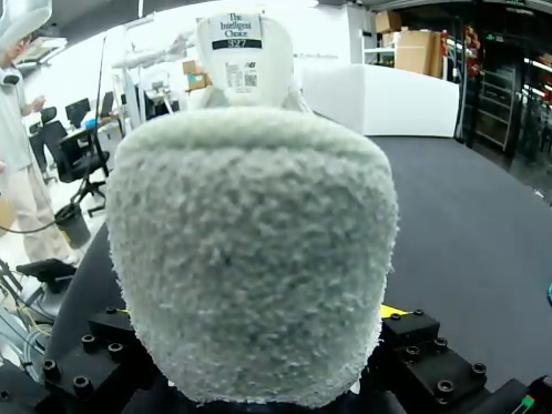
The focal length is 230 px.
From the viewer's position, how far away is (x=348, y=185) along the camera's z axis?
0.045 meters

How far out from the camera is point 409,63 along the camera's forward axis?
255.2cm

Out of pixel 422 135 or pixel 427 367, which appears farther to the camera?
pixel 422 135

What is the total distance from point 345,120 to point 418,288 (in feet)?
1.375

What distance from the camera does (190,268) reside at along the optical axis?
43 millimetres

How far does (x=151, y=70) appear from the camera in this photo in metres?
3.383

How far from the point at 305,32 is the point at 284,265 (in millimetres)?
4879

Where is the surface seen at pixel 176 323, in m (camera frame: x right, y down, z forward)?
(-0.023, 0.026, 0.045)

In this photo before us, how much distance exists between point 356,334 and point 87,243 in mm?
1918

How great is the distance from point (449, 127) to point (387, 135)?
0.212m

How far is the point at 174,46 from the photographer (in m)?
1.193

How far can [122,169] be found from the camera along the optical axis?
43 millimetres

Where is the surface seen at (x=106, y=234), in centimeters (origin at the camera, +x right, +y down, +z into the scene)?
(-17.4, 2.7, 19.5)

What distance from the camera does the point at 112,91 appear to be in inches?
60.90

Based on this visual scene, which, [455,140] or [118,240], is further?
[455,140]

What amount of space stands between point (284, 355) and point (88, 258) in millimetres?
215

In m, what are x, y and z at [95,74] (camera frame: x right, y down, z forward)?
(-3.137, -2.404, 2.735)

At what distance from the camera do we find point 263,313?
0.147 feet

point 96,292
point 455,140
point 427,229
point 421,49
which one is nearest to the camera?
point 96,292

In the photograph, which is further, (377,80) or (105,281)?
(377,80)

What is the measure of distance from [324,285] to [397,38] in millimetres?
4207

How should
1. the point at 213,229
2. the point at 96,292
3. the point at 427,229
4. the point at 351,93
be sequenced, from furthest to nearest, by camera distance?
the point at 351,93
the point at 427,229
the point at 96,292
the point at 213,229

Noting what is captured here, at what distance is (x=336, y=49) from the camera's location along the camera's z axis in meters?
3.821
